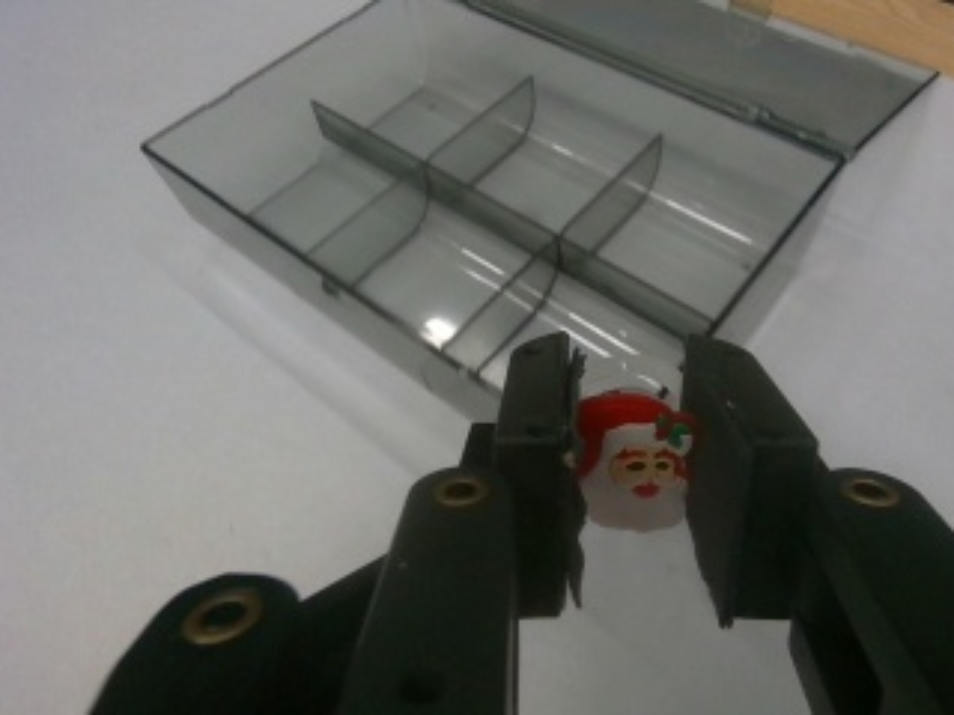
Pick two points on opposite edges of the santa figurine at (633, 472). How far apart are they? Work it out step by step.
Actual size ≈ 2.1 cm
Edge pixels: (631, 529), (637, 395)
Size in pixels = √((637 − 631)² + (529 − 395)²) = 134 px
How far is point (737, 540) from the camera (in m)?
0.08
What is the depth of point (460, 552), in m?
0.06
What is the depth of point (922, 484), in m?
0.18
